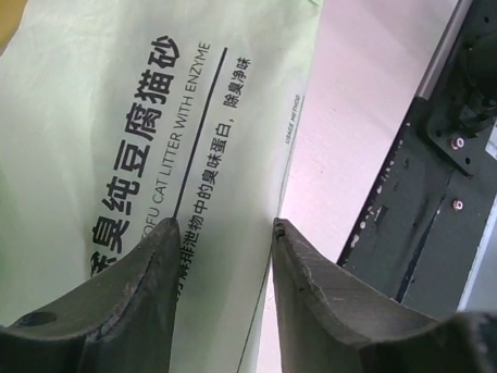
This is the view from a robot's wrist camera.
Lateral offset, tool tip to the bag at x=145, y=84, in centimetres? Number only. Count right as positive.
-2.7
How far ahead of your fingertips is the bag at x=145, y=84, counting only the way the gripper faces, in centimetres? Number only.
4.2
